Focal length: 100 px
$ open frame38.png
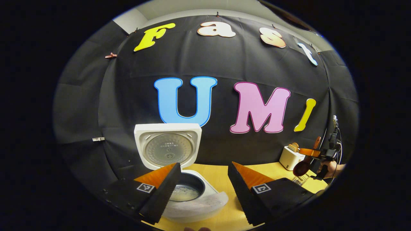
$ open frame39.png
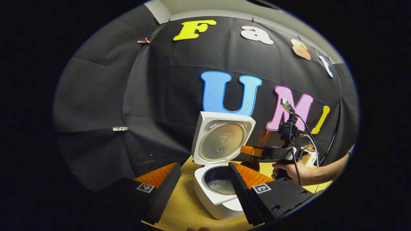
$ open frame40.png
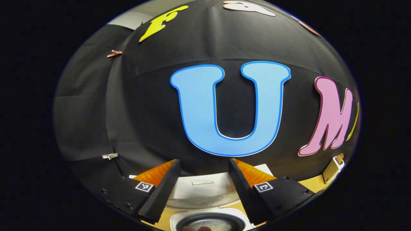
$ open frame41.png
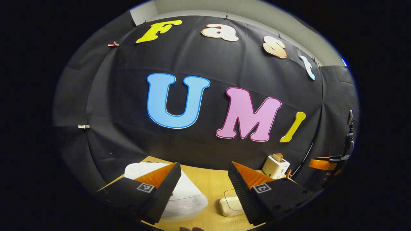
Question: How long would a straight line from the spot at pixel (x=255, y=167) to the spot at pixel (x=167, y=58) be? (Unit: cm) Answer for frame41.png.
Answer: Approx. 106.6 centimetres.

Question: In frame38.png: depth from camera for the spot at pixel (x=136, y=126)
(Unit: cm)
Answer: Approx. 28.5 centimetres.

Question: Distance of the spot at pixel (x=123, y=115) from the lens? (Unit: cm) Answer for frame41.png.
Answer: Approx. 51.1 centimetres.

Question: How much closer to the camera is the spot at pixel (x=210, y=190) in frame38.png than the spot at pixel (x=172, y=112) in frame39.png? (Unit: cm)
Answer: 31.8 centimetres.

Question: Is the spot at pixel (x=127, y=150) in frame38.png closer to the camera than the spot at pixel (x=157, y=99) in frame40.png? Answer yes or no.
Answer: No.

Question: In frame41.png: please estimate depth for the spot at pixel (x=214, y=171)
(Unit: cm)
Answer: Approx. 67.7 centimetres.

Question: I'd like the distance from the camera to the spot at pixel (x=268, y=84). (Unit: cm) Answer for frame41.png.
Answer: Approx. 49.6 centimetres.

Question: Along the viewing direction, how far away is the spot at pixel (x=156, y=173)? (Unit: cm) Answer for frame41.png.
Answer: Approx. 9.9 centimetres.

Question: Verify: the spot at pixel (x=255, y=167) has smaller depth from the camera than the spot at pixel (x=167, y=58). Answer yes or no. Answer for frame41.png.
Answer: No.

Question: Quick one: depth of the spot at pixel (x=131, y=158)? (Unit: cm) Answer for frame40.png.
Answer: Approx. 46.9 centimetres.

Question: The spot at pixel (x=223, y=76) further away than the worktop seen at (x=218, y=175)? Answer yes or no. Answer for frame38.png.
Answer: No.

